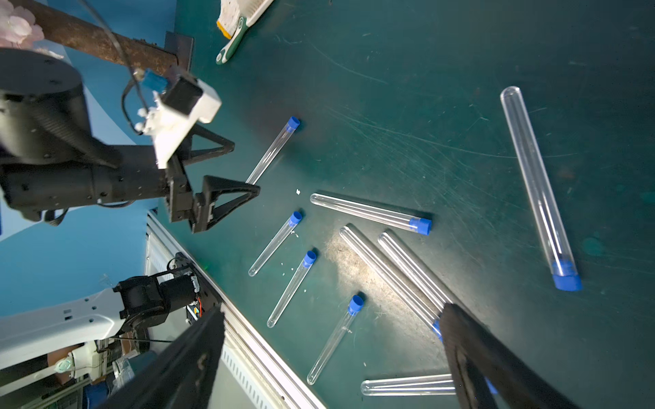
From the lens, the spot at pixel (x=164, y=159) is about 242 millimetres away.
The distance separating the spot at pixel (x=164, y=159) and the spot at pixel (x=232, y=327) is roughly 359 millimetres.
The distance from the camera to the spot at pixel (x=116, y=109) comes out to 551 millimetres.
The camera depth at the spot at pixel (x=150, y=377) is 63 millimetres.
